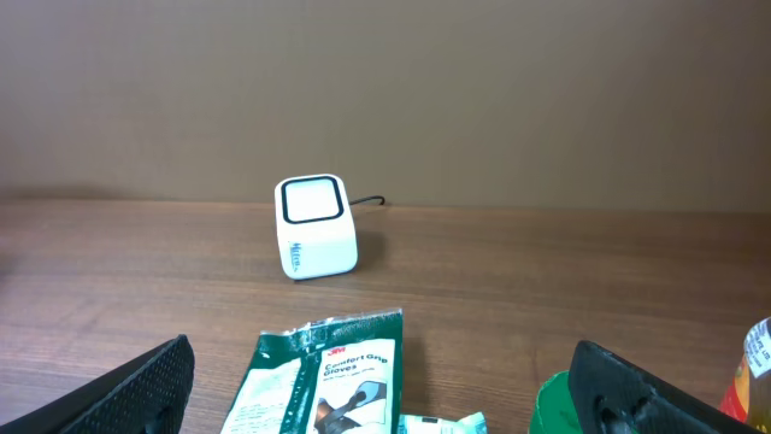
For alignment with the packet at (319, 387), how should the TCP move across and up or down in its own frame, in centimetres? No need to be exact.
left: 5 cm / down: 16 cm
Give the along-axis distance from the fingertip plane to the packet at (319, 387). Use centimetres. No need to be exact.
about 14 cm
